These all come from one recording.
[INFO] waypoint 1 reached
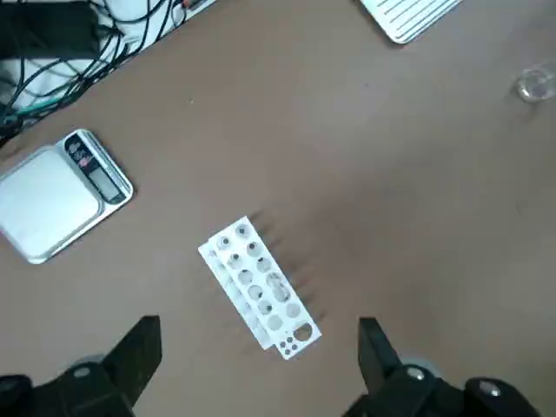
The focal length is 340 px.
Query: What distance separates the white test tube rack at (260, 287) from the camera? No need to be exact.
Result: 20 inches.
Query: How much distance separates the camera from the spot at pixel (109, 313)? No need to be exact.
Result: 23 inches.
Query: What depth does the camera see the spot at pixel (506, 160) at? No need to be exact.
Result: 27 inches.
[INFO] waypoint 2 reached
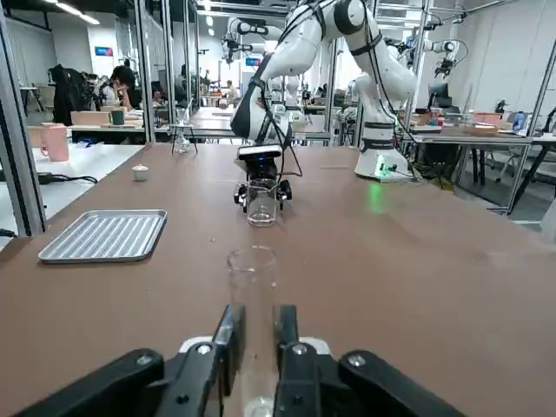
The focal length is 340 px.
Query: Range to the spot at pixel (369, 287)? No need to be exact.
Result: 23 inches.
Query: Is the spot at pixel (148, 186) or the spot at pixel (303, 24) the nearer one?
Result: The spot at pixel (303, 24).
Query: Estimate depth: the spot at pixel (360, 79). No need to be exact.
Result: 49 inches.
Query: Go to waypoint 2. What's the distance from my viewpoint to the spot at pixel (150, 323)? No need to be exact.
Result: 19 inches.
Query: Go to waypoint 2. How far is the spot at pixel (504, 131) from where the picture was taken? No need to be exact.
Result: 127 inches.
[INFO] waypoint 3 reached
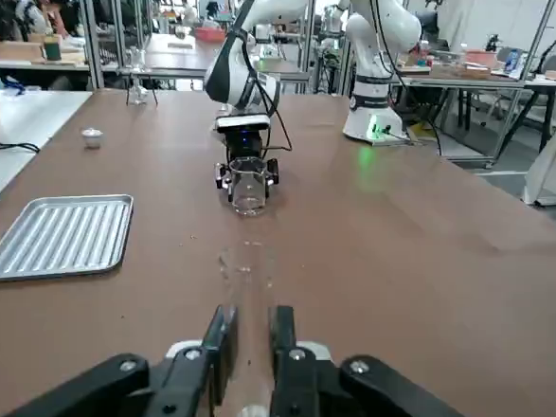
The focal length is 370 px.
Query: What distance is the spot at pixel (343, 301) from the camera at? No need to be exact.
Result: 22 inches.
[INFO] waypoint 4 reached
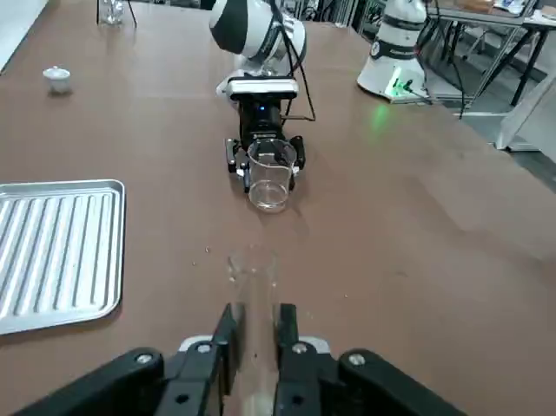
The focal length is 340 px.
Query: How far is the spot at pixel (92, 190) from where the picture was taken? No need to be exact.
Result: 21 inches.
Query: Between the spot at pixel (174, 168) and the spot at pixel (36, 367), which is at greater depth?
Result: The spot at pixel (174, 168).
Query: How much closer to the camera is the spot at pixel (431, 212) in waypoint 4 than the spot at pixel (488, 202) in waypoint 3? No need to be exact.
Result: 9 inches.
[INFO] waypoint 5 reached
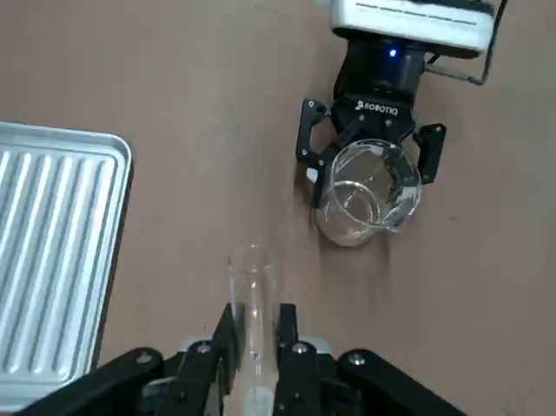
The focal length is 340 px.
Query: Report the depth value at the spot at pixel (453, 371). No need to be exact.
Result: 13 inches.
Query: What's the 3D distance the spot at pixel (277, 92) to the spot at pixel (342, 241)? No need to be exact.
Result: 8 inches.
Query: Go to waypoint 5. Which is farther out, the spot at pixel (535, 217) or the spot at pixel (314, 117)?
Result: The spot at pixel (535, 217).
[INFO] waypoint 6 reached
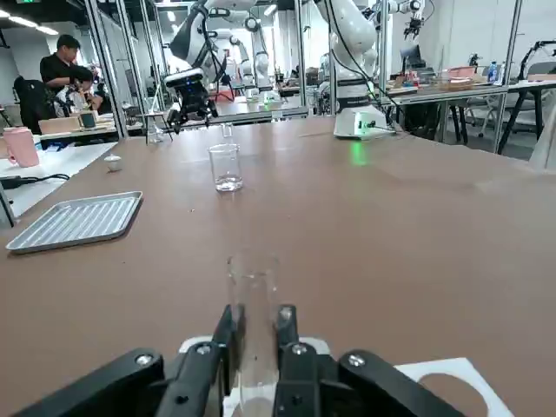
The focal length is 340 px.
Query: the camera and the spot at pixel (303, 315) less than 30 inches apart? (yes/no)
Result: Yes.
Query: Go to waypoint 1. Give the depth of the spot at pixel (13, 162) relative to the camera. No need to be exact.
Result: 23 inches.
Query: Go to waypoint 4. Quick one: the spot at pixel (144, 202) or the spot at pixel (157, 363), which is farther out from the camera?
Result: The spot at pixel (144, 202).
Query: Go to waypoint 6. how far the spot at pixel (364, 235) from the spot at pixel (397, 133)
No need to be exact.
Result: 34 inches.
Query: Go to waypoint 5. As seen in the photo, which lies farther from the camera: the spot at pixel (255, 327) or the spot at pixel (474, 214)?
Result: The spot at pixel (474, 214).
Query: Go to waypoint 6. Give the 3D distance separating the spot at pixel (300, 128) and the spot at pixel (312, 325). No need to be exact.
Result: 52 inches.
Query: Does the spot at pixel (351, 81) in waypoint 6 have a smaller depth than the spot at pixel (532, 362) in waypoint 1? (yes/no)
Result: No.
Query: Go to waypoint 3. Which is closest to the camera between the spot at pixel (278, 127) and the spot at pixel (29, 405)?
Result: The spot at pixel (29, 405).
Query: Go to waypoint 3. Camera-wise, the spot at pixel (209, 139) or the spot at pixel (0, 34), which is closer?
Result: The spot at pixel (209, 139).
